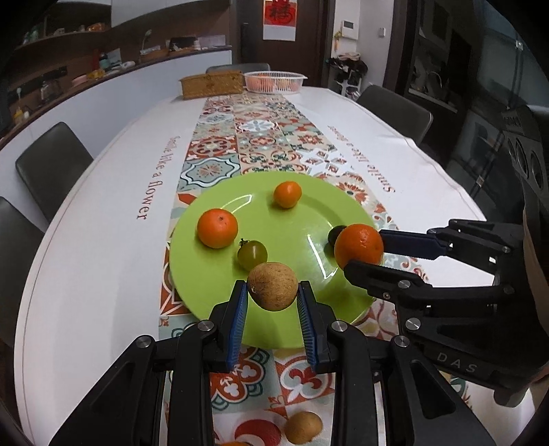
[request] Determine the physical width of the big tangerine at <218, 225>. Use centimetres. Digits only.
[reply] 4.1
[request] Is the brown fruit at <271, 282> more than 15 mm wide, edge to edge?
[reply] Yes.
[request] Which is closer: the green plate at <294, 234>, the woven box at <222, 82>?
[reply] green plate
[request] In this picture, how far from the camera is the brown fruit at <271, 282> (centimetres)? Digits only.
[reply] 10.5
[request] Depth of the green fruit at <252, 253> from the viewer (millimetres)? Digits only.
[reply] 186
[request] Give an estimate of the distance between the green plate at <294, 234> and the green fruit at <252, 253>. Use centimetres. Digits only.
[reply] 6.3
